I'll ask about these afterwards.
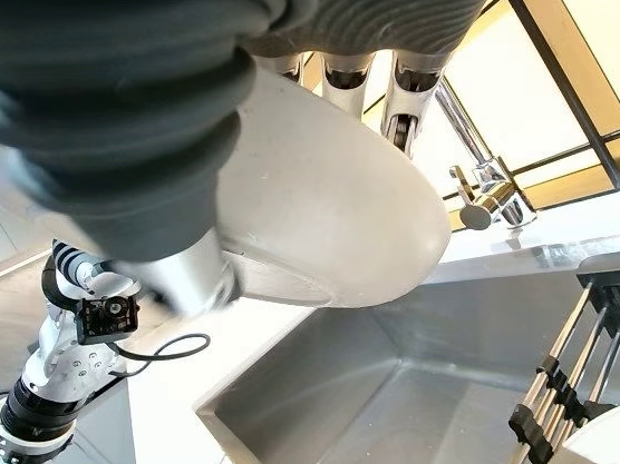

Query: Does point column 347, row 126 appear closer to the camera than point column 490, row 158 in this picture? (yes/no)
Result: yes
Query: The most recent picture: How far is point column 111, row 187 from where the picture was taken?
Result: 2.1in
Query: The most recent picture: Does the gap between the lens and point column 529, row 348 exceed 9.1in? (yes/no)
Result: yes
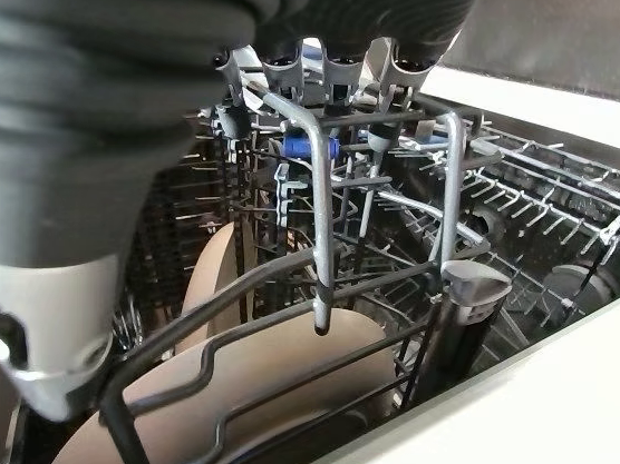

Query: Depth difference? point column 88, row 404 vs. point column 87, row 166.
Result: 1.0in
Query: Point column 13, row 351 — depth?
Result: 2.2in
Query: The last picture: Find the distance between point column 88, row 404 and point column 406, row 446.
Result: 2.9in
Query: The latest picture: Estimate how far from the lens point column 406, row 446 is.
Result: 3.4in
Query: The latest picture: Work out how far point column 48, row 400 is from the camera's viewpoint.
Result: 2.5in
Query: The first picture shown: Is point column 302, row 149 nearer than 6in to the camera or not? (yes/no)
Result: yes
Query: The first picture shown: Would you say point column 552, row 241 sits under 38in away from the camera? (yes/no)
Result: yes
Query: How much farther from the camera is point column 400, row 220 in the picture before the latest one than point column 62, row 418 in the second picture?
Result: 1.0in
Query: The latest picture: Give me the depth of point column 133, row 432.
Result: 3.3in
